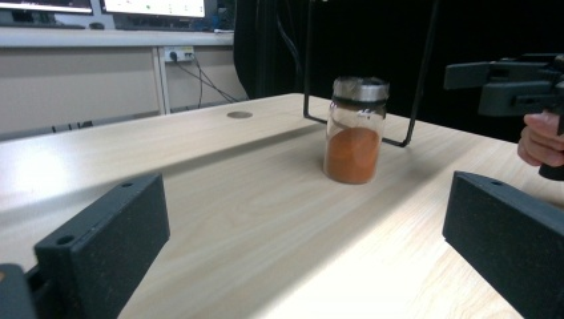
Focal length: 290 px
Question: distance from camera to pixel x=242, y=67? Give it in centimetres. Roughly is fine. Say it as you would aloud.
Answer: One hundred fifty-nine centimetres

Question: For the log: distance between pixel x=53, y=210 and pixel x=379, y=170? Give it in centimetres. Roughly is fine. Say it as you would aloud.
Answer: Thirty-six centimetres

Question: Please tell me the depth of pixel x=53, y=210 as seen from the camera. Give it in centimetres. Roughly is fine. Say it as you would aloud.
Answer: Twenty-seven centimetres

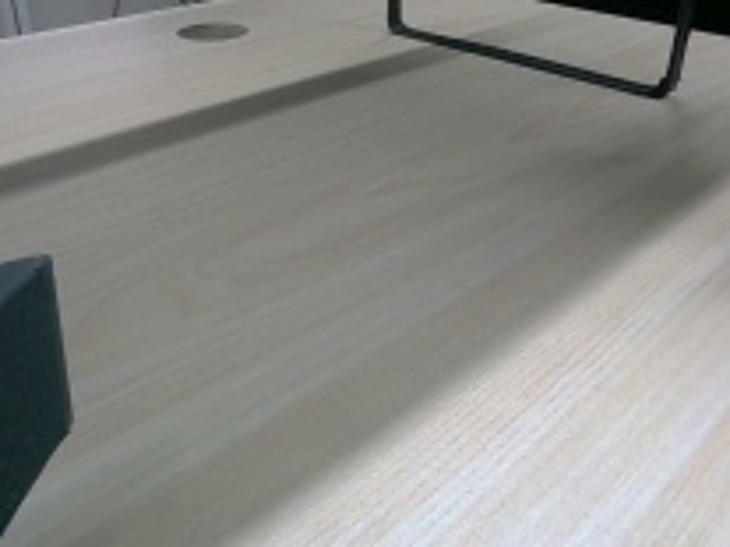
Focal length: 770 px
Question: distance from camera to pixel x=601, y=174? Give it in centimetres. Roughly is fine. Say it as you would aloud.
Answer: Thirty-six centimetres

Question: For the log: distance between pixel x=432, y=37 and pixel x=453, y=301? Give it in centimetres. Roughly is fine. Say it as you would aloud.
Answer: Thirty-four centimetres

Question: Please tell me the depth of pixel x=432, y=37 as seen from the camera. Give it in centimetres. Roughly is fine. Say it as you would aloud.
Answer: Fifty-five centimetres

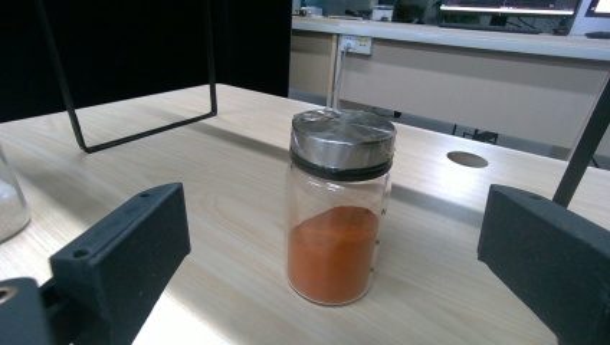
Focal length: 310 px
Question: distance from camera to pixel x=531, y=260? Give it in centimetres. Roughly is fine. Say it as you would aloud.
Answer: Eight centimetres

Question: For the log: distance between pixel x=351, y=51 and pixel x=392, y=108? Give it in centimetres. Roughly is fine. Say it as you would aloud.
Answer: Thirty-seven centimetres

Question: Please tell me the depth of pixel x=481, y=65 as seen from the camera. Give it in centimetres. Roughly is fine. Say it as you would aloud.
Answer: One hundred thirty-eight centimetres

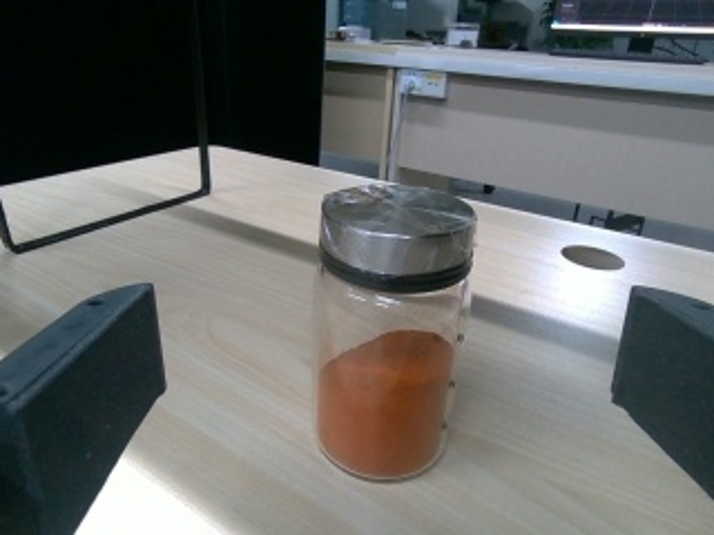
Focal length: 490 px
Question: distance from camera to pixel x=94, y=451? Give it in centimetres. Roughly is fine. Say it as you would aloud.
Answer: Seven centimetres

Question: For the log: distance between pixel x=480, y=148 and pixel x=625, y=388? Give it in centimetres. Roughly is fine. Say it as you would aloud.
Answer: One hundred sixty-six centimetres

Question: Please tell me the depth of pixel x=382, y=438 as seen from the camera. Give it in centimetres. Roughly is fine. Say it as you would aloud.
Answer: Twenty-one centimetres

